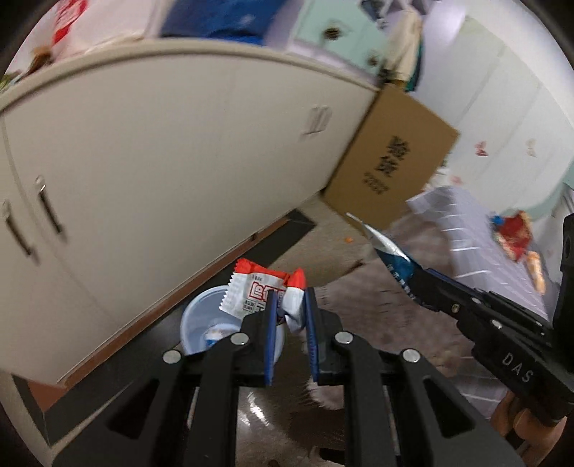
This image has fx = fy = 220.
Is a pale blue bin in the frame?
Yes
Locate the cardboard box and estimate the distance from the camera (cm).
x=391, y=162, 100.5 cm
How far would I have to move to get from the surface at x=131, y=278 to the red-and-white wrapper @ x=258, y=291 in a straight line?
Roughly 48.1 cm in a straight line.
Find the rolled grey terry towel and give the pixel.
This photo doesn't show any rolled grey terry towel.
